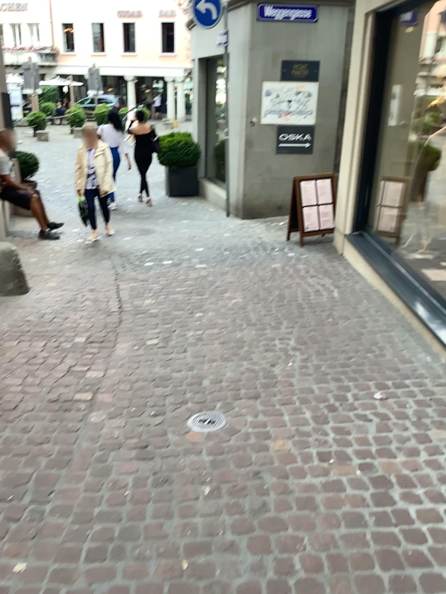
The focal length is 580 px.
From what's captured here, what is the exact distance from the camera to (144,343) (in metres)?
4.09

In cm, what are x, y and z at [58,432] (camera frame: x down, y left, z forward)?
(69, 83, 290)

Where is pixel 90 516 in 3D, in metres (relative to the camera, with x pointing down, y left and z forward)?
(0.87, 0.52, 2.28)

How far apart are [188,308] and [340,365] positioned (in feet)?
5.23

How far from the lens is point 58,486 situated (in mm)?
2465

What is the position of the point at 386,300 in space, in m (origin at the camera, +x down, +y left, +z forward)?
(0.03, -1.40, 4.92)

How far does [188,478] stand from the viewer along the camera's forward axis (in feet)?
8.27

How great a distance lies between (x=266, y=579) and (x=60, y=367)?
2138 mm

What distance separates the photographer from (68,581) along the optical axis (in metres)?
1.94

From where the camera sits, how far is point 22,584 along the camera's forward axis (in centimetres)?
193

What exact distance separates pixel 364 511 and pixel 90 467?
1214mm

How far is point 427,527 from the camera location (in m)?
2.20

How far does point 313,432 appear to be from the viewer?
289 cm

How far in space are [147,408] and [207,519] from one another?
102 cm

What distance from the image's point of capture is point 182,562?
2026mm

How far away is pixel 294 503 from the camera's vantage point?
235 centimetres

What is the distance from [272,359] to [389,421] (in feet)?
3.24
